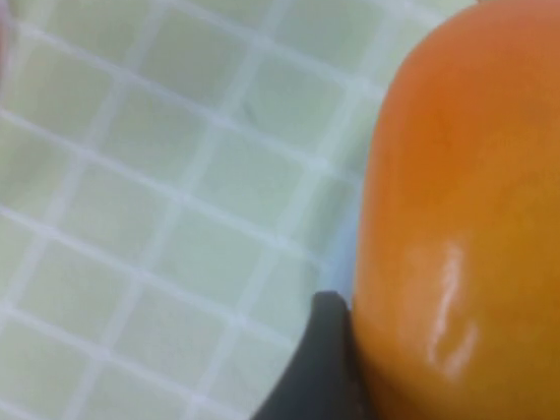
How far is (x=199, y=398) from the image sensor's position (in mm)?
273

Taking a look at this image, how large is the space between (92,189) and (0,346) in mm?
80

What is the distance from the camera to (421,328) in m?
0.088

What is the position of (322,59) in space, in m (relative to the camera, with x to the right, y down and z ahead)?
(0.019, -0.066, 0.273)

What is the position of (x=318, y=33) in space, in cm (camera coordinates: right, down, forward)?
(1.7, -7.8, 27.4)

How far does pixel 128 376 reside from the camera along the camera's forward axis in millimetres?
273

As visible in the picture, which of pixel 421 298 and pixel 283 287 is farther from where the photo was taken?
pixel 283 287

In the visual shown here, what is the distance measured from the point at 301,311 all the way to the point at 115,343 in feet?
0.273

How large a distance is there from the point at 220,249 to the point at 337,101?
0.083 m

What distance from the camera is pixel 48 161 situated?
0.909 ft

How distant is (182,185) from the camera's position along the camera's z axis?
0.273m

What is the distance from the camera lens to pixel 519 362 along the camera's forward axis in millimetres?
80

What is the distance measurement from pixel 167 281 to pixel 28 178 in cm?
7.6

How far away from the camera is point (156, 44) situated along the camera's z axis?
0.277 meters

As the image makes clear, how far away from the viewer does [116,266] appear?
27.3cm

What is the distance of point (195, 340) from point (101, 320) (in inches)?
1.66

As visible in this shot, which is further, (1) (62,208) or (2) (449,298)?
(1) (62,208)

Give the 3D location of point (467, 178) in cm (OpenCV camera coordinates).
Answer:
(2.6, -0.4, 8.5)

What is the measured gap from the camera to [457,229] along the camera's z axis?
85 millimetres

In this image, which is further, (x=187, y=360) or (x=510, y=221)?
(x=187, y=360)

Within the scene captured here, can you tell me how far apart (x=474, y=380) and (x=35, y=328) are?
0.234 m
